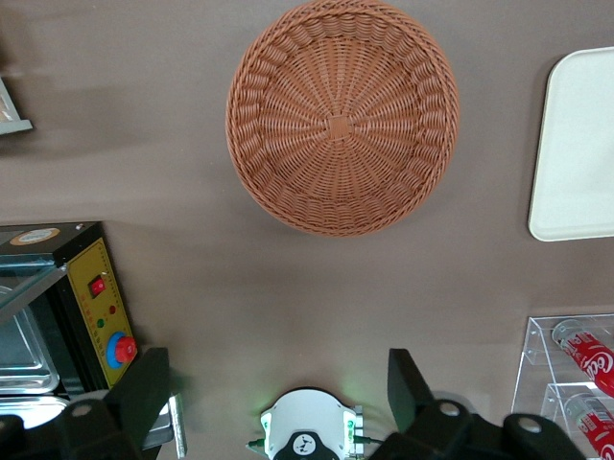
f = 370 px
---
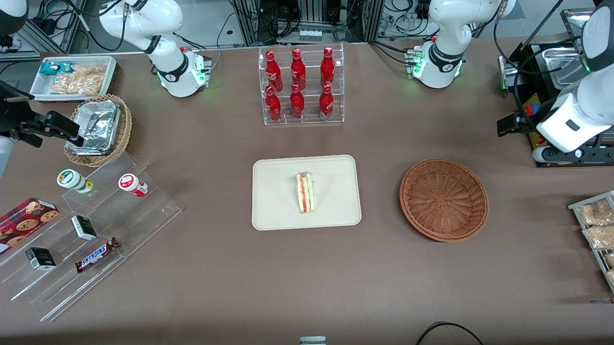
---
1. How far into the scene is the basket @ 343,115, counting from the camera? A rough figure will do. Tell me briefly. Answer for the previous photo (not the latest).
Estimated at 20 inches.
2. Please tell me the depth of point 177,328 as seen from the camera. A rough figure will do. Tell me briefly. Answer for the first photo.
I'd estimate 26 inches.
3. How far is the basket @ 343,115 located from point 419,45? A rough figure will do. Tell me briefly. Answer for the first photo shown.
It's about 5 inches.
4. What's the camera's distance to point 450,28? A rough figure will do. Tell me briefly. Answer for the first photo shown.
Approximately 18 inches.
